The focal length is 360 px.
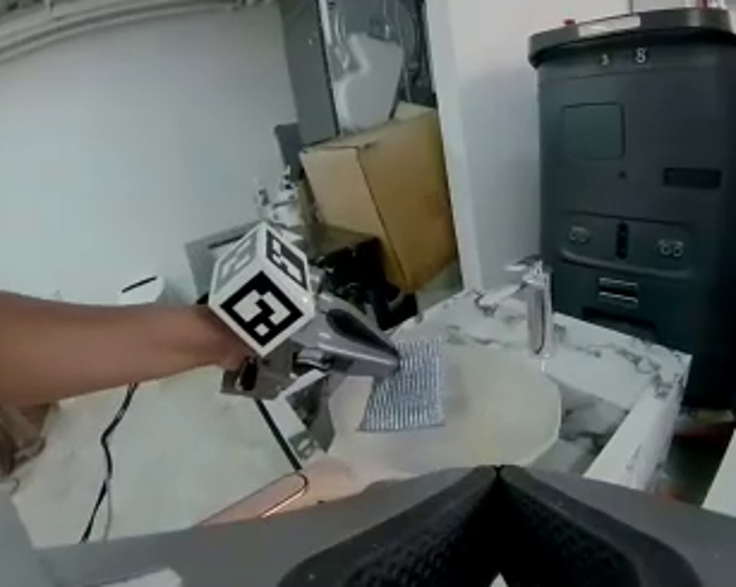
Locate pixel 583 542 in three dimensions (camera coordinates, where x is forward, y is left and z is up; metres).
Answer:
(0.061, -0.043, -0.057)

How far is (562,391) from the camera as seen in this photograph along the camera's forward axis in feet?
1.562

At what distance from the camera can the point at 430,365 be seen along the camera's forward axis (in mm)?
407

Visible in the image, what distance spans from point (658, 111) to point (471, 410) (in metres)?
0.679

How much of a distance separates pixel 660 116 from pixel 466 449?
716 mm

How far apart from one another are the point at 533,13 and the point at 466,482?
1293 millimetres

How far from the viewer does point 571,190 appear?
2.434 feet

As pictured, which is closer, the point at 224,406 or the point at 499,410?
the point at 499,410

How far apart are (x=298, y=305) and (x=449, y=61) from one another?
0.847m

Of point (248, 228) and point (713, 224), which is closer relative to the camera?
point (713, 224)

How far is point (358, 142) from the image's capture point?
967 mm

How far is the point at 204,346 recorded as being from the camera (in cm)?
34.4

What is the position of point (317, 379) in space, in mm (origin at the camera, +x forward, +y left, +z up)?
(583, 81, -133)

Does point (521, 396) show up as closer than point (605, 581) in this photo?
No

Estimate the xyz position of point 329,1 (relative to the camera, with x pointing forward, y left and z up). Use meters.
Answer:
(1.440, 0.266, 1.300)

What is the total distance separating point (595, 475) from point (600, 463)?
16 millimetres

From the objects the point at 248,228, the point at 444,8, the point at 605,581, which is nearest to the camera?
the point at 605,581

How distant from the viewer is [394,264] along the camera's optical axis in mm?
1112

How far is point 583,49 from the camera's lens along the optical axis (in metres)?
0.576

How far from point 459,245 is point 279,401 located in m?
0.746

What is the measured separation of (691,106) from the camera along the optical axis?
1.450 ft

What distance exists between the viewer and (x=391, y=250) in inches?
42.59

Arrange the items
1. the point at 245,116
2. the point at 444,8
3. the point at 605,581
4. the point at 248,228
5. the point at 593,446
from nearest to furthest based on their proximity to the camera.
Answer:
the point at 605,581
the point at 593,446
the point at 444,8
the point at 248,228
the point at 245,116
